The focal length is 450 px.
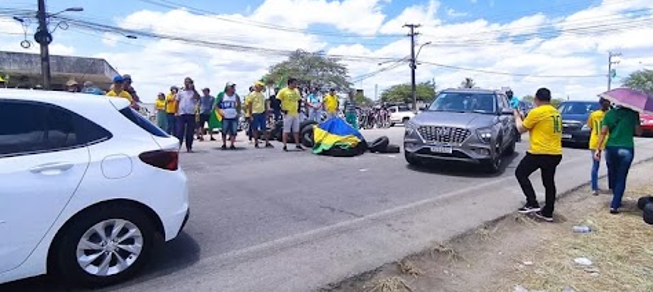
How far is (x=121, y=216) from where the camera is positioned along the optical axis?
368 cm

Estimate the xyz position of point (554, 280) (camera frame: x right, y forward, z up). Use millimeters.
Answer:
(1936, 3685, -1139)

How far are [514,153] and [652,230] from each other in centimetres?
685

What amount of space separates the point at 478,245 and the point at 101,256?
3468 millimetres

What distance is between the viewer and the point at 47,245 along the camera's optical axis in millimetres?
3447

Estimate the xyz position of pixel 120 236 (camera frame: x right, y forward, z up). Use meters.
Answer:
(-1.63, 3.75, -0.71)

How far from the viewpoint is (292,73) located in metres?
54.2

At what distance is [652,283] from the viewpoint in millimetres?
3621

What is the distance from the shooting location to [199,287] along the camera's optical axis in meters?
3.70

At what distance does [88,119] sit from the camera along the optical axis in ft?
12.1

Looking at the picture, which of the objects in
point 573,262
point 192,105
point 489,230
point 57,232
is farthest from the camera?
point 192,105

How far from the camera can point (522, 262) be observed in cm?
413

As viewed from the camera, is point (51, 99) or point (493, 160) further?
point (493, 160)

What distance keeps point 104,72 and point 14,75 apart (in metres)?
5.42

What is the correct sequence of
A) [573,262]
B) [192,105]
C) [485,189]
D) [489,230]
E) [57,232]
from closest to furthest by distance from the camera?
[57,232], [573,262], [489,230], [485,189], [192,105]

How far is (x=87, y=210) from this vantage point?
3569 mm

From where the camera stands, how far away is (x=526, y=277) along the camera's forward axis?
3767mm

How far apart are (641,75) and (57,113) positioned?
91748mm

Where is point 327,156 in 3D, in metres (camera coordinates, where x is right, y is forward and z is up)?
(0.04, 10.91, -0.24)

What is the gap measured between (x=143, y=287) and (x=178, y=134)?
828 centimetres

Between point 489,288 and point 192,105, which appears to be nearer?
point 489,288

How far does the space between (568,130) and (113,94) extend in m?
12.6
